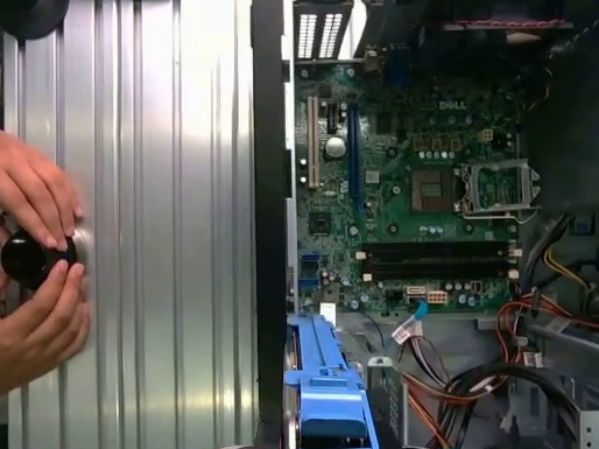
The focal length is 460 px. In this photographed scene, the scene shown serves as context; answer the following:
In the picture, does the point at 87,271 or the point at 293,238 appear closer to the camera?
the point at 293,238

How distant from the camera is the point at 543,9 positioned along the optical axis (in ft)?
1.054

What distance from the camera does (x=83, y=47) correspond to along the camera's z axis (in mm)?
470

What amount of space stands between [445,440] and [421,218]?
0.662ft

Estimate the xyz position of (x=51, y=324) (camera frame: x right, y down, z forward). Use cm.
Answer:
(-22.7, 9.2, 41.1)

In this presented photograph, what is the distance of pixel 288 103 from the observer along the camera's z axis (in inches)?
11.92

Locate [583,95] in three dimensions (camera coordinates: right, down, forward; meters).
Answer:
(0.224, -0.102, 0.370)

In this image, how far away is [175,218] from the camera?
466 mm

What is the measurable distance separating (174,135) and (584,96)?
0.366m

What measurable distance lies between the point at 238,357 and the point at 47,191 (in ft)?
0.791

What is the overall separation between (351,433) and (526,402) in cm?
35.6

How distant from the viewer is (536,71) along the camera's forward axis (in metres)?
0.433

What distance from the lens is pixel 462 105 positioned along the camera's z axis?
457 mm

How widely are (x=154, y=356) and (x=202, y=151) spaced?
21.4 cm

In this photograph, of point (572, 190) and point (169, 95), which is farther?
point (169, 95)

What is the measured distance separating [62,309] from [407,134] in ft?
1.200

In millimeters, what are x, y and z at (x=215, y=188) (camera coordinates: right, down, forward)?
(-86, -36, 468)

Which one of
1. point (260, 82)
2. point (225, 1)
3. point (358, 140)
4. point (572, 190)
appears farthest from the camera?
point (225, 1)

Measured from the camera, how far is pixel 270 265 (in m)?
0.292

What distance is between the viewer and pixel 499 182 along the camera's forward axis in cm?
45.3

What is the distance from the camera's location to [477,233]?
17.81 inches

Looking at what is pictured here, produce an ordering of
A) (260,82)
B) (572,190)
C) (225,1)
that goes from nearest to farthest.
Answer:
(260,82) → (572,190) → (225,1)

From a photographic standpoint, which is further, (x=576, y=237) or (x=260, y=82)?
(x=576, y=237)
